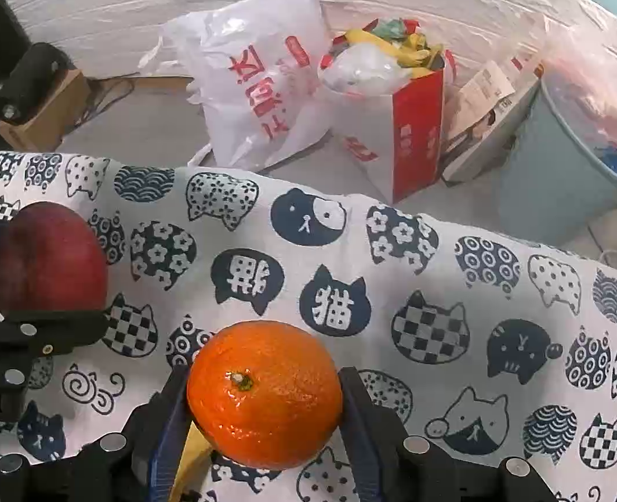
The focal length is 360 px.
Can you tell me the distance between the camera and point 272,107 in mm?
573

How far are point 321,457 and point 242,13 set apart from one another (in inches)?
24.18

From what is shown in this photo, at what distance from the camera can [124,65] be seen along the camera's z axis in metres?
0.740

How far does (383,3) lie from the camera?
19.91 inches

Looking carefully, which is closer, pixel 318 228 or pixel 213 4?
pixel 318 228

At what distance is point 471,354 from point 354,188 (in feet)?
1.712

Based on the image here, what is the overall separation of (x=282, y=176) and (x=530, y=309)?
22.03 inches

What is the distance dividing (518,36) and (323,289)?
0.588m

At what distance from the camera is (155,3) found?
0.569m

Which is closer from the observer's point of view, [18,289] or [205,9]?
[18,289]

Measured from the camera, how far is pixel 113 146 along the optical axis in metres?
0.727

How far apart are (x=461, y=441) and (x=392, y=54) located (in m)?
0.474

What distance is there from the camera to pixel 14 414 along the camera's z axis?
0.082 m

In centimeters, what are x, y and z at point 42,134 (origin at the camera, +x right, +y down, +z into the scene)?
(-64.9, -31.6, 68.0)

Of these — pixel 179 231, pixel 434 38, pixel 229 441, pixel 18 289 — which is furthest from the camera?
pixel 434 38

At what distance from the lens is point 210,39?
495 millimetres

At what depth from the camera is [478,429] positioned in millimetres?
161

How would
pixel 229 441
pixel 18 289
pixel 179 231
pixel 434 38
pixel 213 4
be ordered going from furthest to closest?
pixel 213 4
pixel 434 38
pixel 179 231
pixel 18 289
pixel 229 441

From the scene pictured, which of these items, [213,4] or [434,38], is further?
[213,4]

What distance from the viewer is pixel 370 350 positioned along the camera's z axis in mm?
175

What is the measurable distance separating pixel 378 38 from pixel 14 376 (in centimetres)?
56.2

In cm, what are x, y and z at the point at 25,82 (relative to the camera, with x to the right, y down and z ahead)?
(-66.3, -44.3, 59.9)

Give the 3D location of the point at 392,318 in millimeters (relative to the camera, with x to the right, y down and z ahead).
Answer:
(43, 33, 174)
